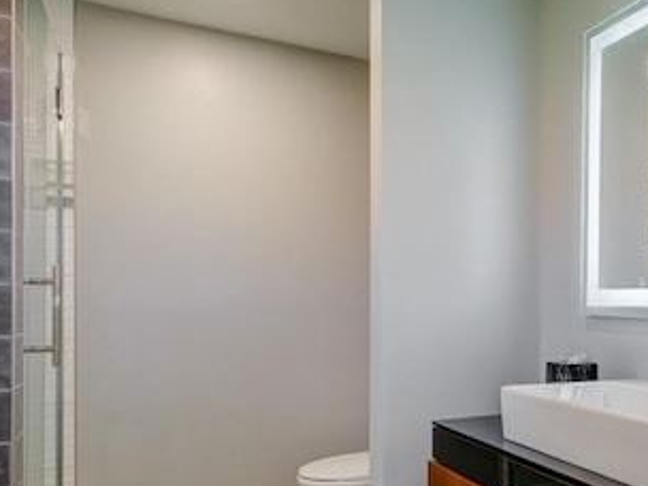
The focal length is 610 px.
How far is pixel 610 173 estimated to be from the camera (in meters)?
1.93

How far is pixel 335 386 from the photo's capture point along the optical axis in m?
2.96

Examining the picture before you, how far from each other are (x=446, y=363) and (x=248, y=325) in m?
1.13

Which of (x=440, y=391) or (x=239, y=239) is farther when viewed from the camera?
(x=239, y=239)

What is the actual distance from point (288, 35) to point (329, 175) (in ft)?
2.07

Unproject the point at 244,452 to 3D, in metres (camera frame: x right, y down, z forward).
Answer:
(-0.34, 0.95, 2.82)

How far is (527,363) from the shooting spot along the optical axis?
7.00ft

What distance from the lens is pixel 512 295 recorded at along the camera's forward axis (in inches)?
84.1

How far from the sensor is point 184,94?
2893 mm

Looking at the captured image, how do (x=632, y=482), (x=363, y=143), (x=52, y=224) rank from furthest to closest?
1. (x=363, y=143)
2. (x=52, y=224)
3. (x=632, y=482)

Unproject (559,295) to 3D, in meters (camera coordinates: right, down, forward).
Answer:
(0.85, 0.18, 2.08)

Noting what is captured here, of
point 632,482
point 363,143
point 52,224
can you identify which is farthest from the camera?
point 363,143

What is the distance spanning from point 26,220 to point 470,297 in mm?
1320

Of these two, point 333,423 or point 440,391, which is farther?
point 333,423

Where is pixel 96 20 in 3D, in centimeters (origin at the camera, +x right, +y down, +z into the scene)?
(-86, -87, 284)

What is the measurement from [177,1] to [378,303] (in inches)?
60.1

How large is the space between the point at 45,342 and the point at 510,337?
1570mm

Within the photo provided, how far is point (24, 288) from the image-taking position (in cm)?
185

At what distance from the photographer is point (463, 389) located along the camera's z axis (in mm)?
2036

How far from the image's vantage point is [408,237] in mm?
2025

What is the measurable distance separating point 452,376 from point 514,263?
48 cm

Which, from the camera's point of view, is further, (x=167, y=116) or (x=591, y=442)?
(x=167, y=116)

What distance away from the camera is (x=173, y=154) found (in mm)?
2865
